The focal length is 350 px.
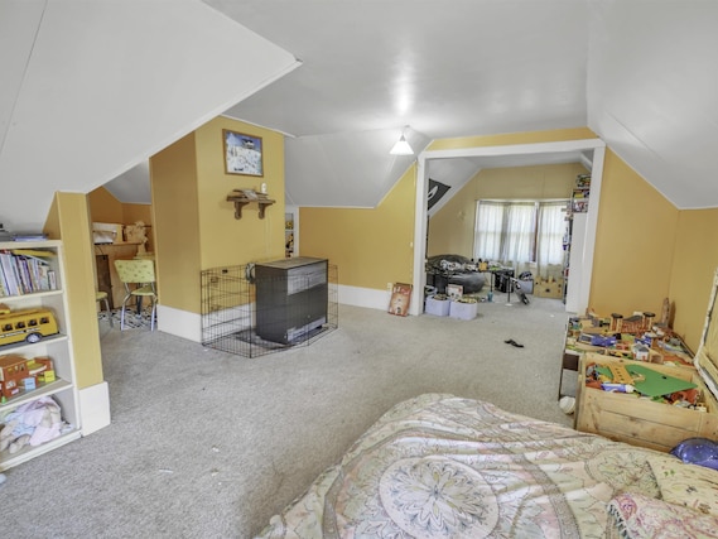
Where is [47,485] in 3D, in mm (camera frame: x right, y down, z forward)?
(-1560, 1084, 1846)

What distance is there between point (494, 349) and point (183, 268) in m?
3.41

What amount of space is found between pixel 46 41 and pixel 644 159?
3871 millimetres

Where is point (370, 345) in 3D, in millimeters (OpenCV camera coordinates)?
(132, 823, 3840)

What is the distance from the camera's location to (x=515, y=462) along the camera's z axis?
1.41m

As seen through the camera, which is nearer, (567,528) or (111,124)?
(567,528)

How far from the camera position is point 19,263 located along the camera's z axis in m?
2.07

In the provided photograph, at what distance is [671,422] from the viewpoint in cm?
173

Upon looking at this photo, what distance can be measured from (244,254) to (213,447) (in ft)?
7.70

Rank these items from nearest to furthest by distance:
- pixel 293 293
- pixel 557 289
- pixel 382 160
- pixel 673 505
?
pixel 673 505
pixel 293 293
pixel 382 160
pixel 557 289

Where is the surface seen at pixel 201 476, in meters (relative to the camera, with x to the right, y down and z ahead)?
(-0.83, 1.10, 1.91)

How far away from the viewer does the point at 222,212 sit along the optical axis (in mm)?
3796

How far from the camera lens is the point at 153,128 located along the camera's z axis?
2.14m

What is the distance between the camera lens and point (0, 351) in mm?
1974

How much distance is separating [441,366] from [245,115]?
316 centimetres

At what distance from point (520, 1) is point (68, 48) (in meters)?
1.98

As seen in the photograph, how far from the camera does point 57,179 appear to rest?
2.09 meters

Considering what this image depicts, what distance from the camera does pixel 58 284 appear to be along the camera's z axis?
2175 mm

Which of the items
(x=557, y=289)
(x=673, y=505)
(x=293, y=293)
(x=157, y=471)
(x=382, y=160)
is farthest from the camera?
(x=557, y=289)

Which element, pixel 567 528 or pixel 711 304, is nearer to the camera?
pixel 567 528

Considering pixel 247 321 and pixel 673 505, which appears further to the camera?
pixel 247 321

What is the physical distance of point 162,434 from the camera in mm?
2260

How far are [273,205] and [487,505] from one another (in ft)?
12.4
